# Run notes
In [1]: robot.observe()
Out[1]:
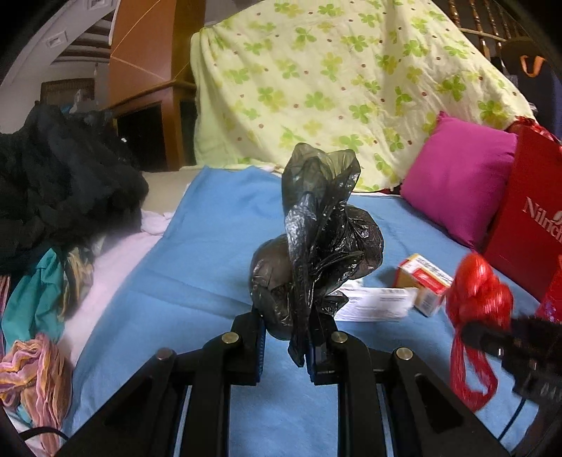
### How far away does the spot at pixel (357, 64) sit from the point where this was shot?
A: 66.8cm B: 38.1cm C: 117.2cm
A: 66.8cm

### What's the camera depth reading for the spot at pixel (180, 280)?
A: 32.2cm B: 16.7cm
A: 32.2cm

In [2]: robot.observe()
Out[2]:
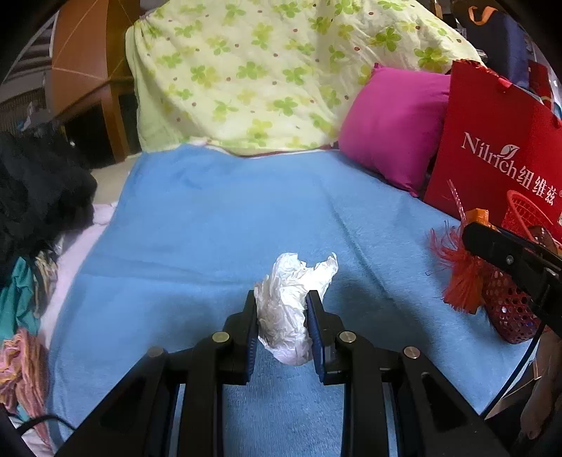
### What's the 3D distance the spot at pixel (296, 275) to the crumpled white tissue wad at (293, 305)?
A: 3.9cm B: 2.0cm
B: 2.0cm

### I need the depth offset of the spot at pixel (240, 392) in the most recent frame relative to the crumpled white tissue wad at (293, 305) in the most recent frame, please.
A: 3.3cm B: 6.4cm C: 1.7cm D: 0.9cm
B: 6.4cm

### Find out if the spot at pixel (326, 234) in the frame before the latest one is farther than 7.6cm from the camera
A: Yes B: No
A: Yes

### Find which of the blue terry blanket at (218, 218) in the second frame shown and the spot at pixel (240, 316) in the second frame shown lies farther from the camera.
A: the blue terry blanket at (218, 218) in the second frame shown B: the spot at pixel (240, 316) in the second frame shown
A: the blue terry blanket at (218, 218) in the second frame shown

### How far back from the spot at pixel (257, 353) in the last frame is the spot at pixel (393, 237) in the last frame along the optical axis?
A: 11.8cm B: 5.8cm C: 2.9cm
A: 11.8cm

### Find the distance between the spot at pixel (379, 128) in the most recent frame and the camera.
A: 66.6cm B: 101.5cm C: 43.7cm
C: 43.7cm

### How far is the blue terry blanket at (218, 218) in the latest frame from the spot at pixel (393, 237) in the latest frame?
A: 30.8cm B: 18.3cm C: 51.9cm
A: 30.8cm

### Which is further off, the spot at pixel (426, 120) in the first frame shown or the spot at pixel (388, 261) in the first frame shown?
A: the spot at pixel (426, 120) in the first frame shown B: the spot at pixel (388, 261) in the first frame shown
A: the spot at pixel (426, 120) in the first frame shown

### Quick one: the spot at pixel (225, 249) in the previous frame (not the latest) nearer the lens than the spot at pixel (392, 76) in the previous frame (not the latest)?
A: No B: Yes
B: Yes

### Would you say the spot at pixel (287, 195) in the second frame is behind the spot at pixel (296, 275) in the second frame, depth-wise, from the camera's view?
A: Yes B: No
A: Yes

